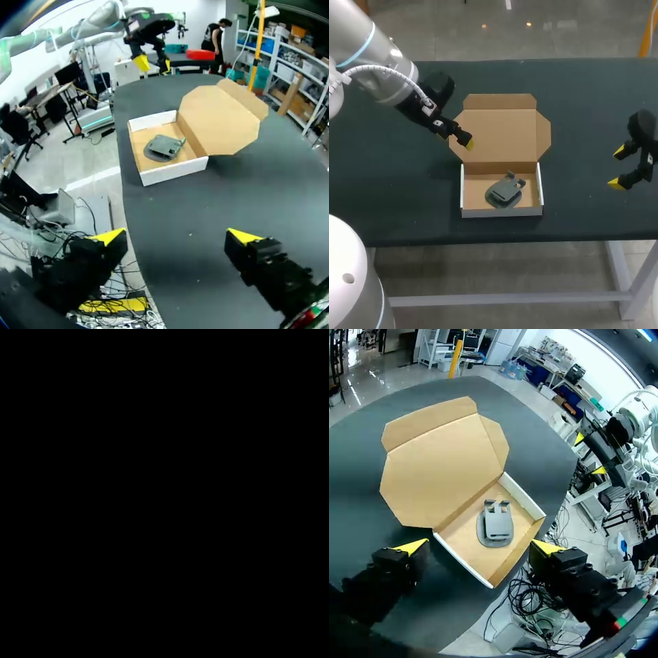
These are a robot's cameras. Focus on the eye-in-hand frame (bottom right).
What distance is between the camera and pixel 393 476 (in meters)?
0.160

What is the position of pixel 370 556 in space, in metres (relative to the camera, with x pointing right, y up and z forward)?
(-0.224, -0.120, 0.176)

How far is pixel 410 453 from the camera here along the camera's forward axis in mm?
177

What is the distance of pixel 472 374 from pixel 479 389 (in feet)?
8.650

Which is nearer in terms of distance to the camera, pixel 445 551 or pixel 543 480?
pixel 445 551

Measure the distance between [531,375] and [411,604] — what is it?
15.726 feet

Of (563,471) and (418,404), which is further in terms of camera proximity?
(563,471)

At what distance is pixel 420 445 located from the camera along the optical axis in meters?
0.188

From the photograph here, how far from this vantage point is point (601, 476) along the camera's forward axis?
1.684 metres

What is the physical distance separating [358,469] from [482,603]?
1.307ft

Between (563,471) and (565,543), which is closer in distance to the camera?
(563,471)

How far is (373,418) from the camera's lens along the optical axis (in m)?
0.276

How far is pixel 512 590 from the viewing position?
33.62 inches

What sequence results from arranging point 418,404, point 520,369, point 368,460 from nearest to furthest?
point 368,460
point 418,404
point 520,369

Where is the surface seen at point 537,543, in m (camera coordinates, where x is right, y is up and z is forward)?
(0.031, -0.036, 0.095)

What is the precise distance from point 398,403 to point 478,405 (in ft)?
0.937

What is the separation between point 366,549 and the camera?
0.579 ft

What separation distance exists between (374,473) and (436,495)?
18.0cm

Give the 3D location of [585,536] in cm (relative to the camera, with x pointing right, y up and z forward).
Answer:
(119.1, -54.8, 152.7)

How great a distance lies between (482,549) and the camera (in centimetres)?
26.9

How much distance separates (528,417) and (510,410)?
0.090 meters

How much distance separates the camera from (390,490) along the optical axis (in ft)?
0.520

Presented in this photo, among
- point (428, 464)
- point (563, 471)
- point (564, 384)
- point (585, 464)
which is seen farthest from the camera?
point (564, 384)
